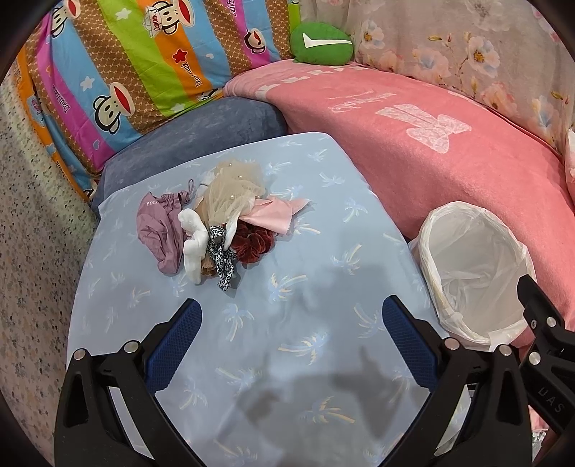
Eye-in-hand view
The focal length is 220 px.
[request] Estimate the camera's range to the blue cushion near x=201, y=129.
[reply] Looks like 0.683 m.
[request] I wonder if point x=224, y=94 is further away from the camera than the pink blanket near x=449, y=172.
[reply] yes
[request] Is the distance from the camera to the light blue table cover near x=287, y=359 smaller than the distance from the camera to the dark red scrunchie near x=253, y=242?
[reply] yes
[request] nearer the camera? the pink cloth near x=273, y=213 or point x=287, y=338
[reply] Should be point x=287, y=338.
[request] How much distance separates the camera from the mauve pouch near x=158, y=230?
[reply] It's about 0.297 m away.
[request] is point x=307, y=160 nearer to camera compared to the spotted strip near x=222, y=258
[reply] no
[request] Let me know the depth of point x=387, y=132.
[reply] 0.422 m, roughly.
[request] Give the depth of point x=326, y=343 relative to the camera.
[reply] Looks like 0.232 m.
